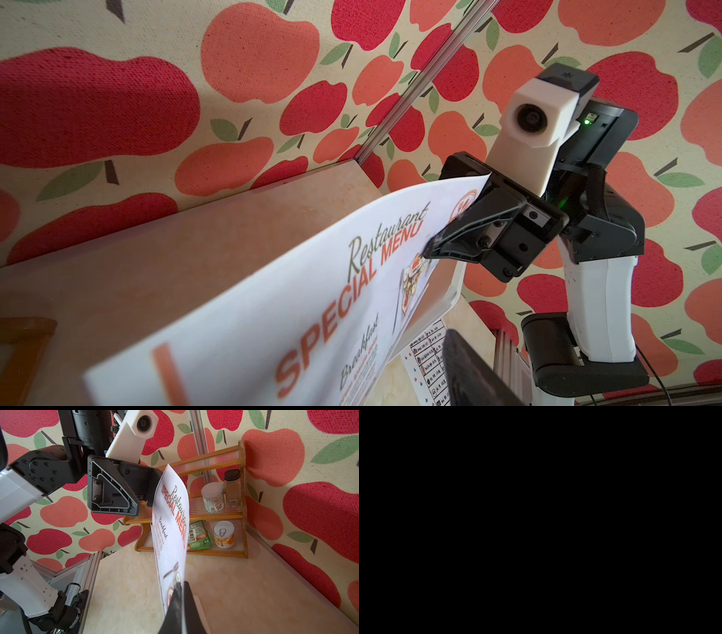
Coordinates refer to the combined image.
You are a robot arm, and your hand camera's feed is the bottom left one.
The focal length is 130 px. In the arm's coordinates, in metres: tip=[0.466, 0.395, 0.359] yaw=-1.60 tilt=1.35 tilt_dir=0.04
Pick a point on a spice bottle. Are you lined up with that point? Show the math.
Spice bottle: pixel (232, 491)
Spot straight below the gripper: (181, 589)
Error right in the image ≈ 0.121 m
Error up in the image ≈ 0.293 m
Image right, in the arm's axes = (cos(yaw), sin(yaw)) = (cos(-1.60), sin(-1.60)) = (-0.029, -1.000)
Image up, in the arm's axes = (-sin(yaw), cos(yaw)) = (1.000, -0.029)
Move = error right * image right + error up * image up = 0.121 * (-0.029, -1.000) + 0.293 * (1.000, -0.029) = (0.289, -0.129) m
Target = tip + move = (0.466, 0.395) + (0.289, -0.129) = (0.755, 0.266) m
Length of the move = sqrt(0.289^2 + (-0.129)^2) = 0.316 m
Lined up (within 0.02 m)? 0.316 >= 0.02, so no
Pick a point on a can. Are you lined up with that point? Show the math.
Can: pixel (223, 534)
Spot straight below the gripper: (181, 589)
Error right in the image ≈ 0.078 m
Error up in the image ≈ 0.268 m
Image right, in the arm's axes = (cos(yaw), sin(yaw)) = (cos(-1.60), sin(-1.60)) = (-0.029, -1.000)
Image up, in the arm's axes = (-sin(yaw), cos(yaw)) = (1.000, -0.029)
Move = error right * image right + error up * image up = 0.078 * (-0.029, -1.000) + 0.268 * (1.000, -0.029) = (0.266, -0.086) m
Target = tip + move = (0.466, 0.395) + (0.266, -0.086) = (0.732, 0.309) m
Length of the move = sqrt(0.266^2 + (-0.086)^2) = 0.280 m
Lined up (within 0.02 m)? 0.280 >= 0.02, so no
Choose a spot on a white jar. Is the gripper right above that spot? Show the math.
White jar: pixel (212, 497)
Spot straight below the gripper: (181, 589)
Error right in the image ≈ 0.063 m
Error up in the image ≈ 0.289 m
Image right, in the arm's axes = (cos(yaw), sin(yaw)) = (cos(-1.60), sin(-1.60)) = (-0.029, -1.000)
Image up, in the arm's axes = (-sin(yaw), cos(yaw)) = (1.000, -0.029)
Move = error right * image right + error up * image up = 0.063 * (-0.029, -1.000) + 0.289 * (1.000, -0.029) = (0.287, -0.071) m
Target = tip + move = (0.466, 0.395) + (0.287, -0.071) = (0.753, 0.324) m
Length of the move = sqrt(0.287^2 + (-0.071)^2) = 0.296 m
Lined up (within 0.02 m)? 0.296 >= 0.02, so no
